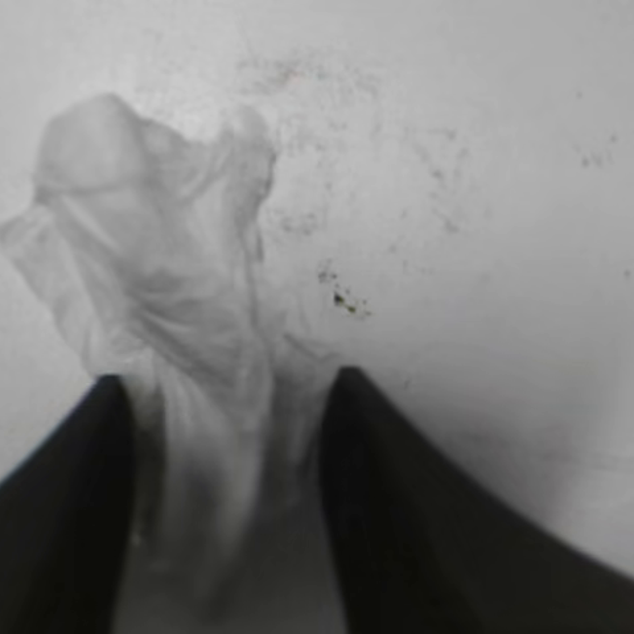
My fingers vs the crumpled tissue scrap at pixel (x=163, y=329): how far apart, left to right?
1.1 cm left to line up with the crumpled tissue scrap at pixel (x=163, y=329).
